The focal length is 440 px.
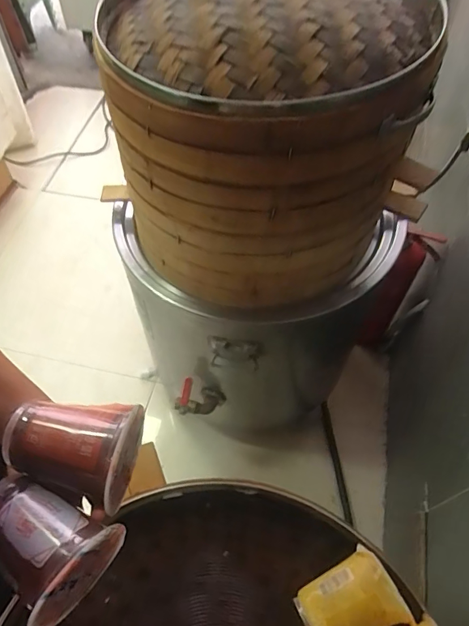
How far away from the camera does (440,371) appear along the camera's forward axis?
1183 mm

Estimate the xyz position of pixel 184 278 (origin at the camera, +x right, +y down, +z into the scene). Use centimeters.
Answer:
(-9.9, -6.4, 87.0)

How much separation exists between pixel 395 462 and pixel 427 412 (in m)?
0.181

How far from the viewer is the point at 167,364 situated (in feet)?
3.879

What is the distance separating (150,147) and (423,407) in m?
0.978

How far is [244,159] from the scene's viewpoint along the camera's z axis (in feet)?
1.957

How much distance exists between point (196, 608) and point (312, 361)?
0.968 m

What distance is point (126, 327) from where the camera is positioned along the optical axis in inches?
65.77

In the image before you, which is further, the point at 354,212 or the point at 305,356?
the point at 305,356

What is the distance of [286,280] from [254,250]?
9.1 cm

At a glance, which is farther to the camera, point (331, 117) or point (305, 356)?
point (305, 356)

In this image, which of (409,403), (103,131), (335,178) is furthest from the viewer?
(103,131)

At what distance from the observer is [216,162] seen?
616 millimetres

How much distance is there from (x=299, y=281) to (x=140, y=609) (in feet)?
1.837

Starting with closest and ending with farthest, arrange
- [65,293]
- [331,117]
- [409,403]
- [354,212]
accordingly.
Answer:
[331,117] → [354,212] → [409,403] → [65,293]

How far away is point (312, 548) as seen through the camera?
19.77 inches

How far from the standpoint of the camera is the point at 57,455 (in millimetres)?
322

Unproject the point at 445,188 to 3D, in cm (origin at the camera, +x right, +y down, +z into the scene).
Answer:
(55.0, -32.0, 125.3)

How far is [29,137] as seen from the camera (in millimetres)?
2096

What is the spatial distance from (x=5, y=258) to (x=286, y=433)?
1.342m

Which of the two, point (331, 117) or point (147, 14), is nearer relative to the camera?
point (331, 117)

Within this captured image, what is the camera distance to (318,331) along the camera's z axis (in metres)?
1.383

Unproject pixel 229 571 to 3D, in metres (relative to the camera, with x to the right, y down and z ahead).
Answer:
(-0.006, 0.307, 0.499)
